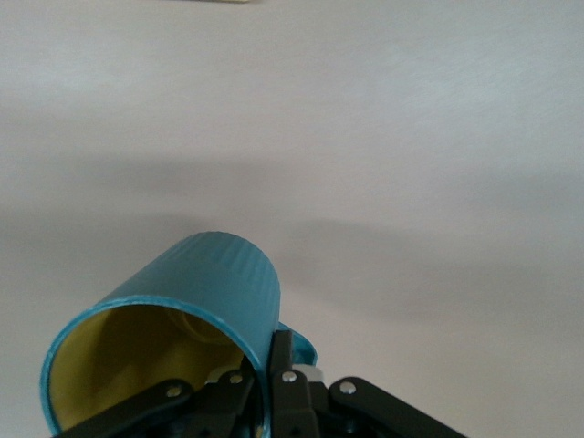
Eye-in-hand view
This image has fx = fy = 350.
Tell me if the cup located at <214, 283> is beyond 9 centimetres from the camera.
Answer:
yes
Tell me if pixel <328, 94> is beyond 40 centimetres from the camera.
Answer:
no
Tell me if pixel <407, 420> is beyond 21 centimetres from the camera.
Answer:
no
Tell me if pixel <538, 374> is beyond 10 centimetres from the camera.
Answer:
yes
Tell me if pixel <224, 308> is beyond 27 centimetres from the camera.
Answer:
no
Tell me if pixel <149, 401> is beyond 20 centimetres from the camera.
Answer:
no
